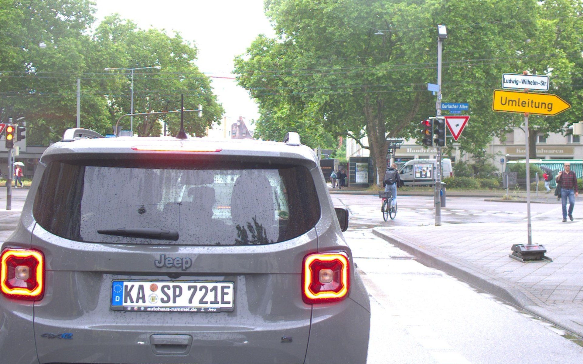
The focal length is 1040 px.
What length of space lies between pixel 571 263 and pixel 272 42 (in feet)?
204

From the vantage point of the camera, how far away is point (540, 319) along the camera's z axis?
11.2 meters

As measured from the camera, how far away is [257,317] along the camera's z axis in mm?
4373

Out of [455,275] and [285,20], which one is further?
[285,20]

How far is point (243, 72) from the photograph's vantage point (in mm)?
76863

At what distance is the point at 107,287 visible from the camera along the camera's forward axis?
4.43 m

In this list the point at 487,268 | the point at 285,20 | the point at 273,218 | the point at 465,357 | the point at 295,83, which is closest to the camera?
the point at 273,218

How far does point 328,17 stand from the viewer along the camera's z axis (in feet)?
234

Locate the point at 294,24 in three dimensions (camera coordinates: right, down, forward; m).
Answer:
(0.37, -10.61, 72.08)

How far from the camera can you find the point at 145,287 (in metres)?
4.38

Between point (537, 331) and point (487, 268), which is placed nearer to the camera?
point (537, 331)

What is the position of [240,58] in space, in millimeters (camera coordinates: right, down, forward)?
(-3613, -8787, 76687)

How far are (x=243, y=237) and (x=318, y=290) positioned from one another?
1.36 feet

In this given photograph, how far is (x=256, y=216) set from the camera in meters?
4.41

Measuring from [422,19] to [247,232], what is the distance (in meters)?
65.8

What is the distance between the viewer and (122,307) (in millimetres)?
4392

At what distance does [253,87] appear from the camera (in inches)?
3037

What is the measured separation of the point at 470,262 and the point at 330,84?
54630 mm

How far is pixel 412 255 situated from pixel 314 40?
53531 millimetres

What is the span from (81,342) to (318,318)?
1.01 metres

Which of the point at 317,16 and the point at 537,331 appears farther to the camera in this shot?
the point at 317,16

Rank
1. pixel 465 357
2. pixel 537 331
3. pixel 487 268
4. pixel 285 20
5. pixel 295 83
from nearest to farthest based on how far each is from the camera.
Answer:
pixel 465 357
pixel 537 331
pixel 487 268
pixel 285 20
pixel 295 83

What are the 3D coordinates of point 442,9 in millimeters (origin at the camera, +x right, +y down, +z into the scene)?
(10160, -11123, 69049)
